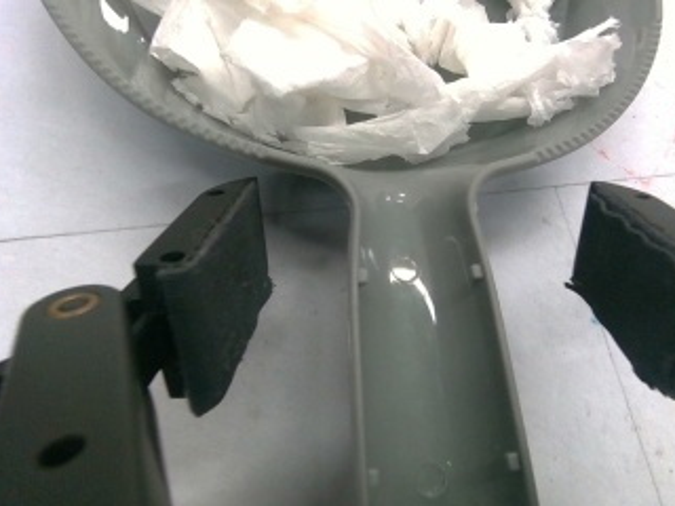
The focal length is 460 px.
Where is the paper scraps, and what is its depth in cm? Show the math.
Position in the image: (370, 64)
Endpoints: (174, 82), (612, 82)
Size in the image = 612 - 174 = 438 px
Real size ≈ 10.5 cm
Depth = focal length · real size / size in the image = 460 · 10.5 / 438 = 11.0 cm
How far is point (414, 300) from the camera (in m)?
0.088
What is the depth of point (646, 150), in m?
0.152
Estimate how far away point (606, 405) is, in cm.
11.8
